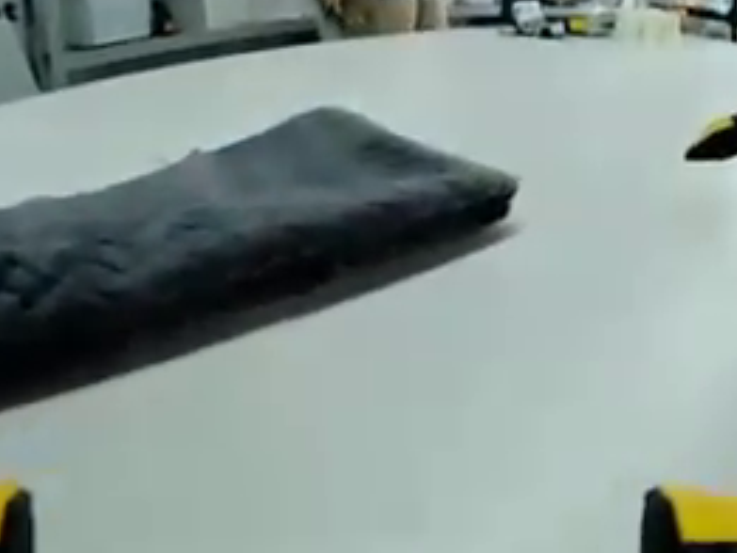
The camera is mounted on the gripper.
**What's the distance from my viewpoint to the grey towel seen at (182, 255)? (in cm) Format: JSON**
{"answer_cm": 29.0}

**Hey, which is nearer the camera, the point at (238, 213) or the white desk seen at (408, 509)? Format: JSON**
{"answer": "white desk seen at (408, 509)"}

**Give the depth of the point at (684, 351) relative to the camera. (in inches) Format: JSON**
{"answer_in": 9.9}

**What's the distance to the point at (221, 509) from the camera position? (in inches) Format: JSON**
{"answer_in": 7.4}

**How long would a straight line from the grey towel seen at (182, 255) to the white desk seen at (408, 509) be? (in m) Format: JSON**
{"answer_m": 0.172}

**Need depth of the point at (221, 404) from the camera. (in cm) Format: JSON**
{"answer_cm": 23.5}

